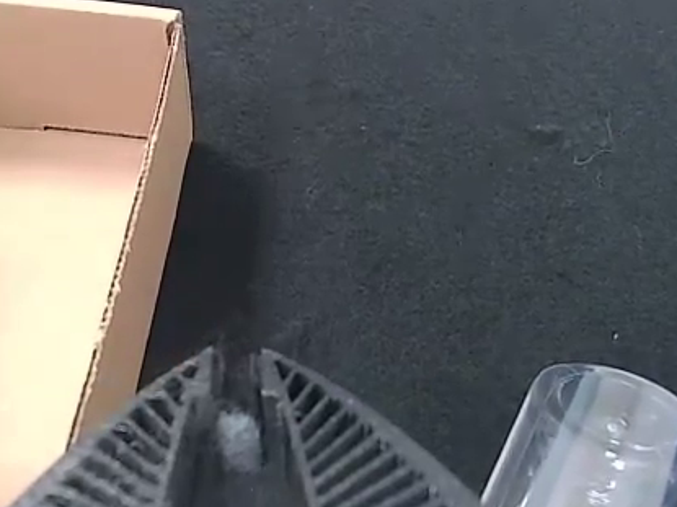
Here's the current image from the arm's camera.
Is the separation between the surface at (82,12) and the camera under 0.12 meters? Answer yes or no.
no
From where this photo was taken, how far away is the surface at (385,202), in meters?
Depth: 0.248 meters.
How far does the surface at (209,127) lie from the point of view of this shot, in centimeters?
Its depth is about 26.0 centimeters.
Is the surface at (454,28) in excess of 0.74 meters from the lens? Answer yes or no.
no
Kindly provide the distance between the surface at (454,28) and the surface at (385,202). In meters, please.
Roughly 0.093 meters in a straight line.
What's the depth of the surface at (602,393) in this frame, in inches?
Maybe 7.0 inches.
